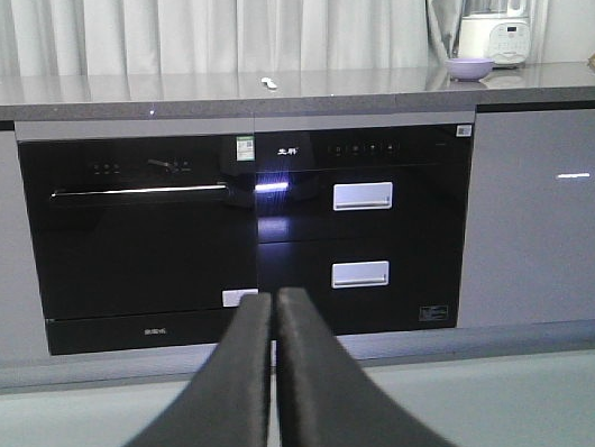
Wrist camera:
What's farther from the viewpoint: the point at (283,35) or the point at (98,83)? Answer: The point at (283,35)
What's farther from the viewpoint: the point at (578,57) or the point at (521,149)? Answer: The point at (578,57)
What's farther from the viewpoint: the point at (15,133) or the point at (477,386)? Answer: The point at (477,386)
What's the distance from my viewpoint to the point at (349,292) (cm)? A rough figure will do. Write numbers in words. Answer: One hundred sixty-five centimetres
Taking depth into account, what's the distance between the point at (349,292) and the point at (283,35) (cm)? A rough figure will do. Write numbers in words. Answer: Ninety-three centimetres
